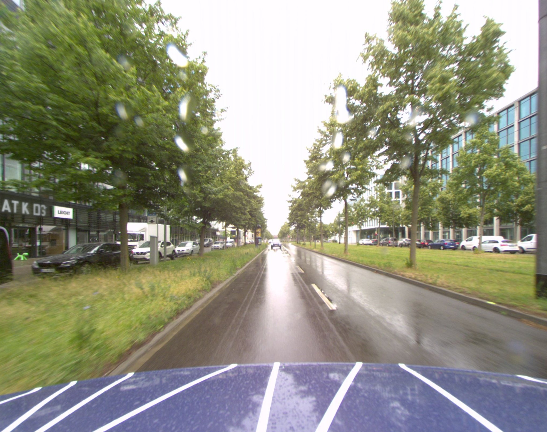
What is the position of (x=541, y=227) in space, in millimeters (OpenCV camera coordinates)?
(5329, 230, 4739)

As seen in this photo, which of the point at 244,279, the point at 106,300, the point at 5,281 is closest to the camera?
the point at 106,300

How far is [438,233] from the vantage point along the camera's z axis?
204 feet

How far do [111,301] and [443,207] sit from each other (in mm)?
46021

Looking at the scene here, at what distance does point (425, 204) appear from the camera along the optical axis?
29.1m

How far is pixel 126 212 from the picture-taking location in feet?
33.1

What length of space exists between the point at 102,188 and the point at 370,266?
1076cm

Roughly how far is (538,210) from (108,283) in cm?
1033

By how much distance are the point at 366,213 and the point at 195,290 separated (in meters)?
46.9

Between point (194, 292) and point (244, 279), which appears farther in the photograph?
point (244, 279)

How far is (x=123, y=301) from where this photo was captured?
17.1ft

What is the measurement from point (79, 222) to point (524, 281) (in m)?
36.5

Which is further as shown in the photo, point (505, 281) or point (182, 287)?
point (505, 281)

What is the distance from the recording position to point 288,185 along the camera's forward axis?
22.4m

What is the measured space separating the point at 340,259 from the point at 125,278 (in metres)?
12.1

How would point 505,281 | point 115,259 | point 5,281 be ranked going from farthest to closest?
point 115,259 > point 505,281 > point 5,281

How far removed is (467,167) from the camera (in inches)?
766

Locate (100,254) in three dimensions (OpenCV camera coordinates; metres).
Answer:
(-8.03, 1.82, 11.38)

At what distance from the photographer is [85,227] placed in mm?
25130

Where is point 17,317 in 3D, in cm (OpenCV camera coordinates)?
(-460, 184, 429)

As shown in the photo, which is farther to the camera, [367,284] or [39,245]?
[39,245]

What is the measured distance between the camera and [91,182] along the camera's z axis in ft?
23.0

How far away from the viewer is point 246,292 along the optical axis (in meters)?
7.48
